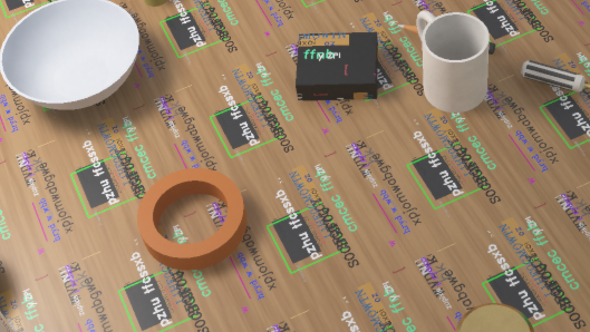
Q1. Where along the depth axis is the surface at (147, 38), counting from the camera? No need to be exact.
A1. 133 cm

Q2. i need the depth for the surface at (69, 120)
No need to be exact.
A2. 127 cm

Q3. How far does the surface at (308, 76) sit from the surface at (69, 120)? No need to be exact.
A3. 27 cm

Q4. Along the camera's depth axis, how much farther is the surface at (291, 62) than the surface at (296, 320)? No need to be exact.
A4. 19 cm

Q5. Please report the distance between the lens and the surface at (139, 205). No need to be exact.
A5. 117 cm

